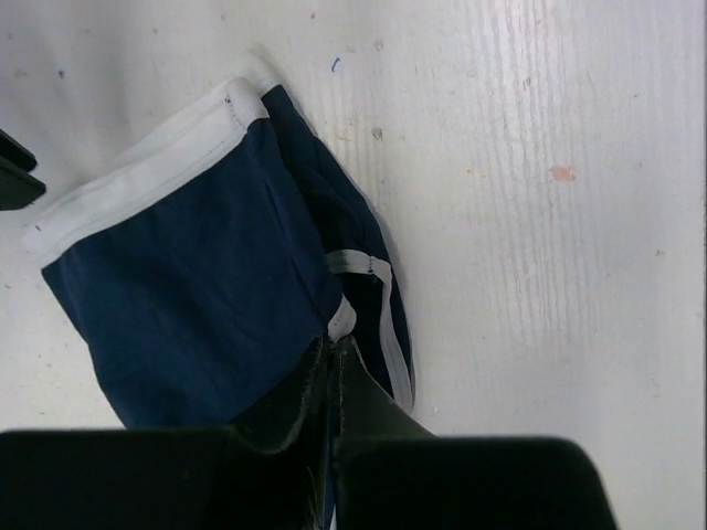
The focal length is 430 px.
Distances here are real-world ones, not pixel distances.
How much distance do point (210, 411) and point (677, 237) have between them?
198 mm

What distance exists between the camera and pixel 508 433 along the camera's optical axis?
18.4cm

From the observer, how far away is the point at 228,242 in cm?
17.0

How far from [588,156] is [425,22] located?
7.7cm

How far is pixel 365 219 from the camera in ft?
0.55

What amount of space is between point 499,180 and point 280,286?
0.09 meters

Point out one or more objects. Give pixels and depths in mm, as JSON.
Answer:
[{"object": "underwear", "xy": [189, 299], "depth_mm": 176}]

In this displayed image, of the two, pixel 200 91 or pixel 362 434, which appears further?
pixel 200 91

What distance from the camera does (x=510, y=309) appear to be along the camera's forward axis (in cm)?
17.3

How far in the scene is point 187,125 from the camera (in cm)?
17.1

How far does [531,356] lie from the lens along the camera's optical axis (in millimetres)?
176

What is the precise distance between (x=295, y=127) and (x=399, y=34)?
0.170 ft

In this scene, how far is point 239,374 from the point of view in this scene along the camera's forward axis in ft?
0.59

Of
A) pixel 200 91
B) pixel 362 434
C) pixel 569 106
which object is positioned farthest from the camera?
pixel 200 91

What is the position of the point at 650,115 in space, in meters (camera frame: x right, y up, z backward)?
(0.103, 0.054, -0.151)

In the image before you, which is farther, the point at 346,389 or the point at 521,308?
the point at 521,308

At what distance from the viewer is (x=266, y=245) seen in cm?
16.6

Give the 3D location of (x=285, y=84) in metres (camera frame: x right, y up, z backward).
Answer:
(-0.030, 0.073, -0.170)
